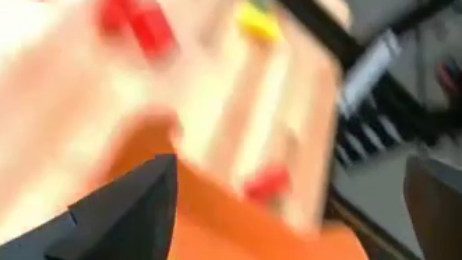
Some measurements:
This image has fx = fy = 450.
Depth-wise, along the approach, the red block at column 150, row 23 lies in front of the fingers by 40.6 centimetres.
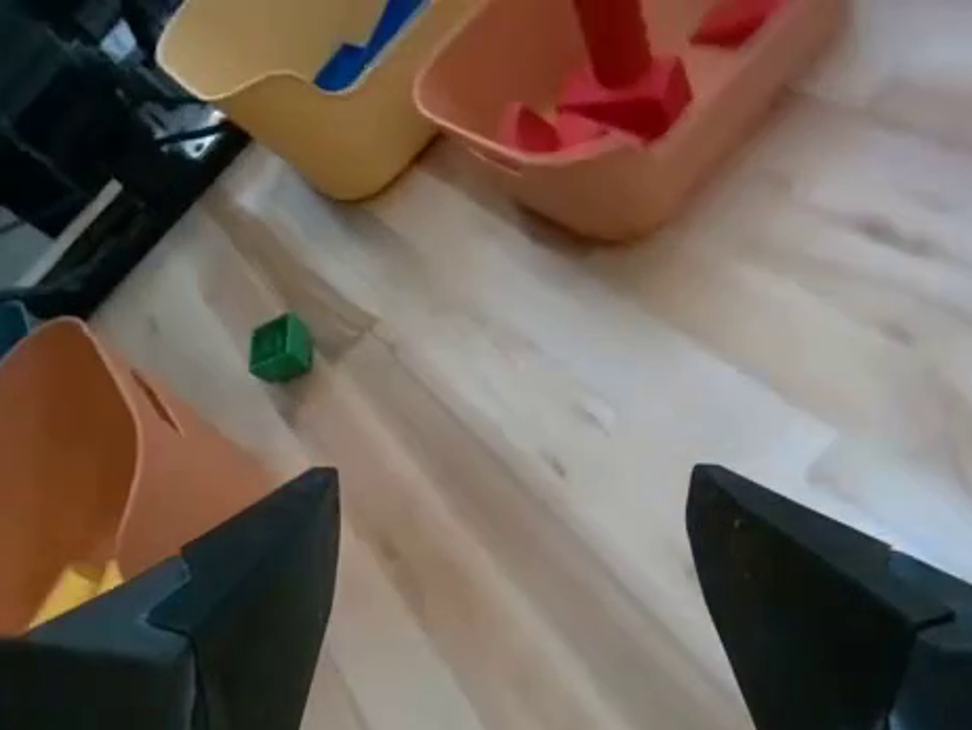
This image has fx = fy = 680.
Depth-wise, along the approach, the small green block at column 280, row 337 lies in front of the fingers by 30.3 centimetres.
